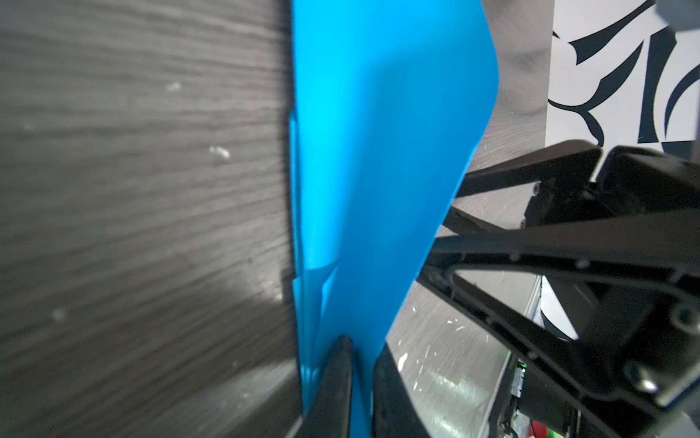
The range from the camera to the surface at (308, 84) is 6.9 cm.
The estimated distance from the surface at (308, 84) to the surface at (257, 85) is 1.4 cm.
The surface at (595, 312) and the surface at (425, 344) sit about 9.7 cm from each other.
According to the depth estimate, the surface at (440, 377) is 18.0 cm from the camera.
